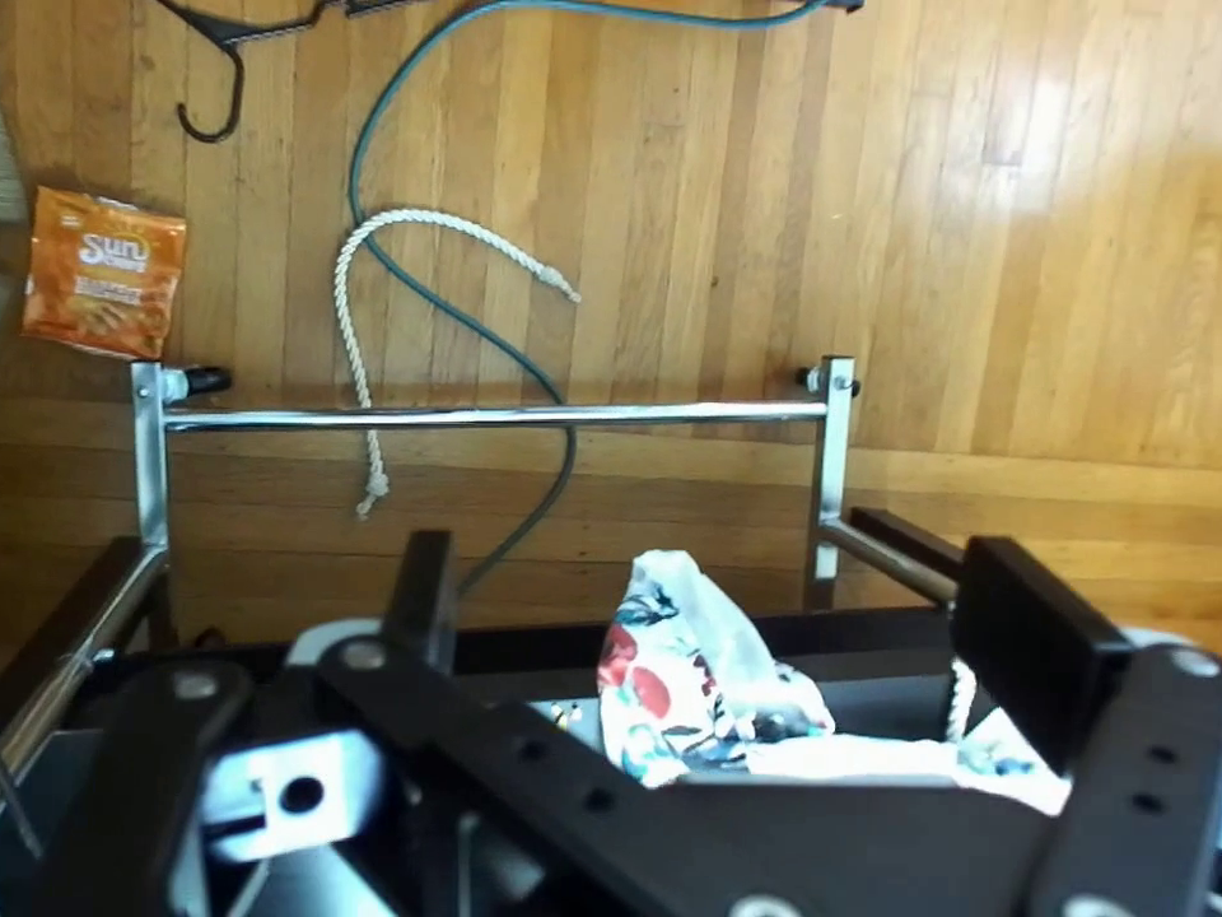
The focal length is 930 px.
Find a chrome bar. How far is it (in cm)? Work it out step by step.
Position in the image: (716, 412)
Opposite edges: (164, 420), (826, 412)
Size in pixels = √((826 - 164)² + (420 - 412)²) = 662 px
Physical size ≈ 67.0 cm
Depth = focal length · physical size / size in pixels = 930 · 67.0 / 662 = 94.1 cm
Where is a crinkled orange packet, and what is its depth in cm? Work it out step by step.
Position in the image: (110, 250)
Opposite edges: (86, 349), (116, 201)
Size in pixels = √((116 - 86)² + (349 - 201)²) = 151 px
Physical size ≈ 15.3 cm
Depth = focal length · physical size / size in pixels = 930 · 15.3 / 151 = 94.2 cm
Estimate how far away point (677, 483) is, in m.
1.106
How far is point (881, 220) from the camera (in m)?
1.091
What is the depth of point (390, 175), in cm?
98.3
